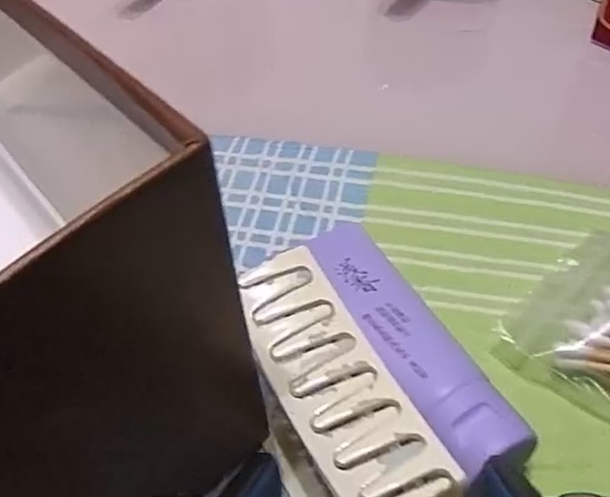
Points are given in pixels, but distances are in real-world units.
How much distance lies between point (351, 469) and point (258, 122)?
0.612 feet

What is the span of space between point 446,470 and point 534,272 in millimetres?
112

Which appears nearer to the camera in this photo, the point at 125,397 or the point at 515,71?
the point at 125,397

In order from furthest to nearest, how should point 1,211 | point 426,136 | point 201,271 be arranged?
point 426,136
point 1,211
point 201,271

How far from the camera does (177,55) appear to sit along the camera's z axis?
1.109 feet

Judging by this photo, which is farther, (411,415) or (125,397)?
(411,415)

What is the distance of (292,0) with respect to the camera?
0.366 metres

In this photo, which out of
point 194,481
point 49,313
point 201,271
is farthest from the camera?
point 194,481

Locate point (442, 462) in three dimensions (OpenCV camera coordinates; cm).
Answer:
(3.1, 4.9, 14.7)

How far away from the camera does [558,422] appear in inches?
7.86

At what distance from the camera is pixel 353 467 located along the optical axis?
0.152 meters

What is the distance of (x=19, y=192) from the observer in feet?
0.893

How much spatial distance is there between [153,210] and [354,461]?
3.08 inches

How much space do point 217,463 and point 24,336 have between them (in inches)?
3.83

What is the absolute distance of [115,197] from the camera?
0.104 m

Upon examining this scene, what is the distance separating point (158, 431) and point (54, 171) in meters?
0.113

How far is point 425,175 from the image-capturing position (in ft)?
0.874

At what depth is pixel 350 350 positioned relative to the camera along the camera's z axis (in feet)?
0.573

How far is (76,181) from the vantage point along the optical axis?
0.654ft

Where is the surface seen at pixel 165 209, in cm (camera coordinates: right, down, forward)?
(-2.4, -0.7, 11.2)

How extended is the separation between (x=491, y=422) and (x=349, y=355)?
0.042 metres

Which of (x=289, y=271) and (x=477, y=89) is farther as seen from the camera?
(x=477, y=89)

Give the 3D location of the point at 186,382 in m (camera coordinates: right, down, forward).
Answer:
(-0.027, 0.030, 0.149)
